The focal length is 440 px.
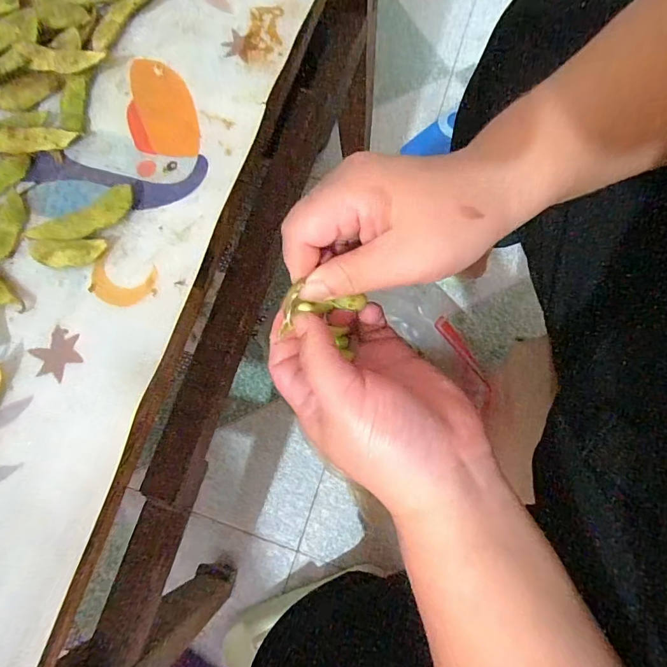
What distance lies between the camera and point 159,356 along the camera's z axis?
0.608 ft

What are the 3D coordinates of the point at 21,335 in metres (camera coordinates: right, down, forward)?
(-0.136, 0.001, 0.190)

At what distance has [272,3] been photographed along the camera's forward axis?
0.767 ft

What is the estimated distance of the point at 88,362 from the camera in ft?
0.61

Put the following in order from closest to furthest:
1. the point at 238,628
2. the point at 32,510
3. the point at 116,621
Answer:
the point at 32,510 < the point at 116,621 < the point at 238,628

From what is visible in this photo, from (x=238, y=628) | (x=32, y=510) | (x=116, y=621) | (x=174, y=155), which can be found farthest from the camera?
(x=238, y=628)

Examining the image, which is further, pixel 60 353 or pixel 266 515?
pixel 266 515

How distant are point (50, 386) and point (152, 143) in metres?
0.12

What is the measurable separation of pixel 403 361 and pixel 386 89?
2.566 feet

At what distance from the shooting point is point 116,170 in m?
0.21

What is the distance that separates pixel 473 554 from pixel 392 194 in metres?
0.15

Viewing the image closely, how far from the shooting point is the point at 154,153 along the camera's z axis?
0.695 ft

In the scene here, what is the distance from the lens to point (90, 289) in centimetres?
19.4

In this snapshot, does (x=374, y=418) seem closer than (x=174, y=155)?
Yes

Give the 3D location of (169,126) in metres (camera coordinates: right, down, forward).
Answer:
(-0.081, -0.102, 0.216)

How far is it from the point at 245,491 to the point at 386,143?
0.64 meters

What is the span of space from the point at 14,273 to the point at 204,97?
0.12 m

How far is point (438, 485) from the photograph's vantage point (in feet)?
0.58

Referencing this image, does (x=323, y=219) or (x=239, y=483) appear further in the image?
(x=239, y=483)

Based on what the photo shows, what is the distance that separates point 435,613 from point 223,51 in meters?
0.29

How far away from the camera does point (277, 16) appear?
0.23 metres

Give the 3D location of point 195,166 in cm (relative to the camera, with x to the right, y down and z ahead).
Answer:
(-6.6, -8.0, 20.8)

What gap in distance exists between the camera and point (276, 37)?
227 mm
